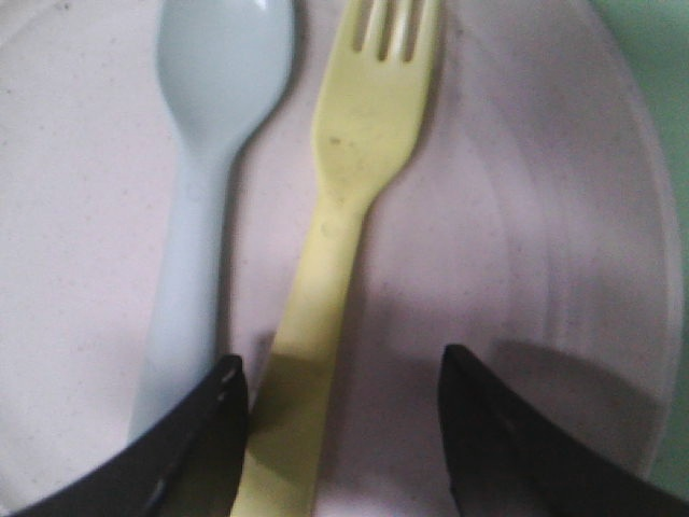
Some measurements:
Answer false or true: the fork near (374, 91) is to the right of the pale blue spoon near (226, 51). true
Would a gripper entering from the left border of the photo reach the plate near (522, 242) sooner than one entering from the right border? no
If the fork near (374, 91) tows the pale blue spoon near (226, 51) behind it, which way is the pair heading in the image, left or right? right
